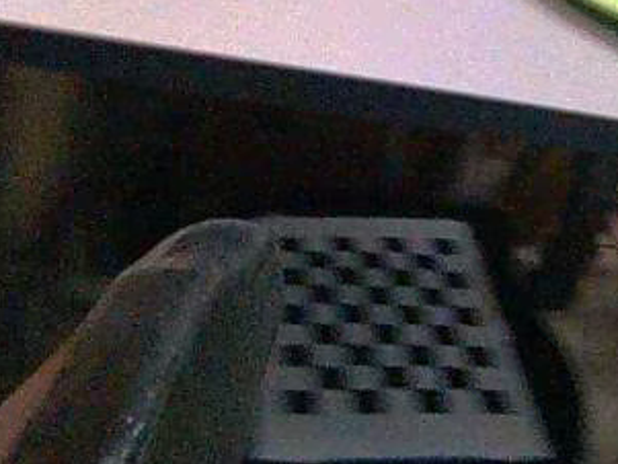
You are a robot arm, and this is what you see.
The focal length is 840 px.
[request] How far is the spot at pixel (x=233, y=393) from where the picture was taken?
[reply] 0.085 m
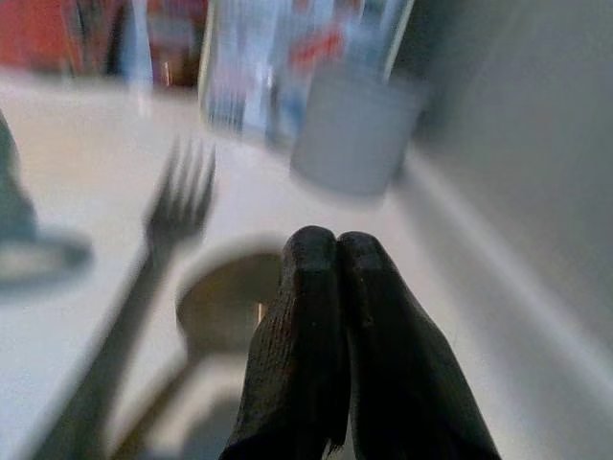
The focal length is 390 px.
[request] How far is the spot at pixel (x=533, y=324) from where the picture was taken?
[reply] 0.142 m
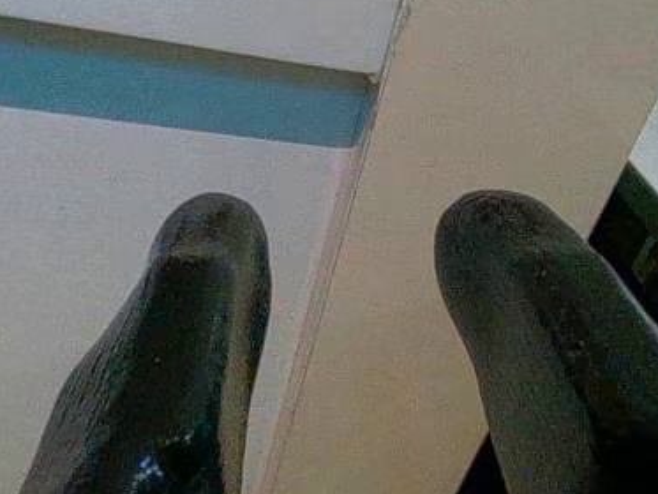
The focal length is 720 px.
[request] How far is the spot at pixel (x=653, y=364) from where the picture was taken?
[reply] 0.067 m
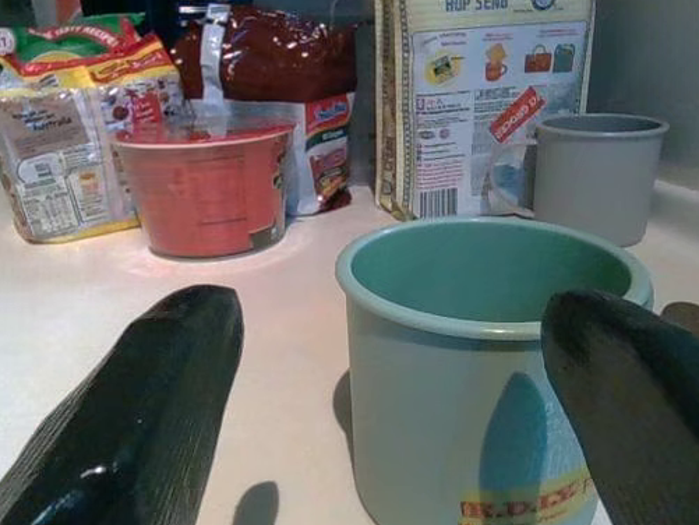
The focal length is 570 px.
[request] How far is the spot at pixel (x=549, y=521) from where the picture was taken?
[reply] 0.151 m
